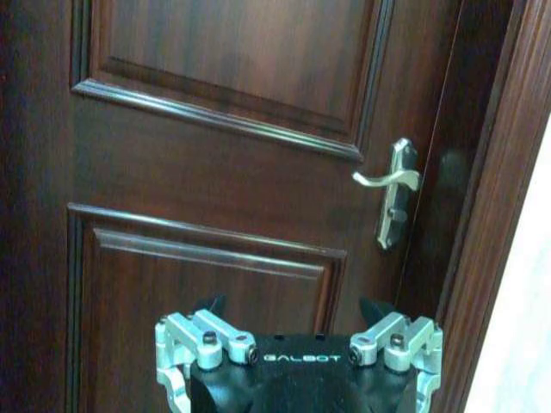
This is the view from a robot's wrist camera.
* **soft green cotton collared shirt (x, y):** Not in the image
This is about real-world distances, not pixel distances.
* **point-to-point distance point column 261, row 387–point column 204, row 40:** 15.8 inches
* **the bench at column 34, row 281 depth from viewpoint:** Not found
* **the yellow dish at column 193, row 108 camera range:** Can't see any yellow dish
